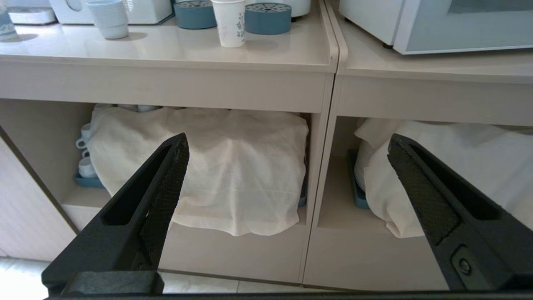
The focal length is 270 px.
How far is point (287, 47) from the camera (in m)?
0.577
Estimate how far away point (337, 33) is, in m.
0.560
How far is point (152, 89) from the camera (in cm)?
56.8
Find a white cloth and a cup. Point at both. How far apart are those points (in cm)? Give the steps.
White cloth: at (241, 190), depth ~ 80.6 cm
Cup: at (113, 18), depth ~ 61.0 cm
Gap in the image plane ~ 49.6 cm
Depth gap = 80.6 - 61.0 = 19.6 cm
Straight-line distance = sqrt(gap in the image plane**2 + depth gap**2) = sqrt(49.6**2 + 19.6**2) = 53.3 cm
